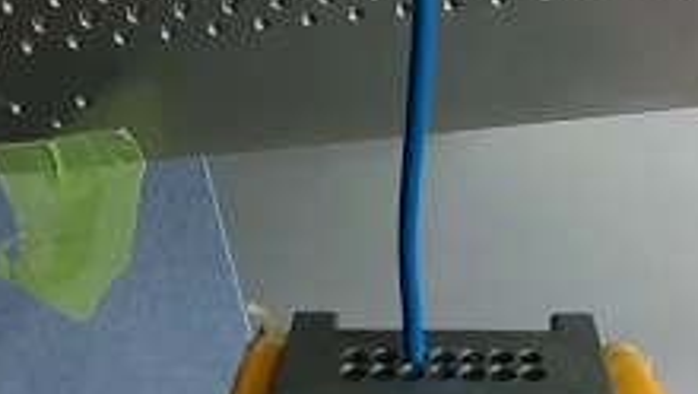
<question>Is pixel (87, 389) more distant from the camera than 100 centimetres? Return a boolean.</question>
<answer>False</answer>
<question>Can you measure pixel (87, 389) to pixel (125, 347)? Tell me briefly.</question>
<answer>Taking depth into account, pixel (87, 389) and pixel (125, 347) are 3.9 centimetres apart.</answer>
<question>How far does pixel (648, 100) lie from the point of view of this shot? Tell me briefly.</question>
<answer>Pixel (648, 100) appears at a camera distance of 42.5 centimetres.</answer>
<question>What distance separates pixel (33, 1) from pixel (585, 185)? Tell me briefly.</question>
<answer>distance from pixel (33, 1) to pixel (585, 185) is roughly 36.9 centimetres</answer>
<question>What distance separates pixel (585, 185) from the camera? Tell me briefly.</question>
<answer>In camera coordinates, pixel (585, 185) has a depth of 63.0 centimetres.</answer>
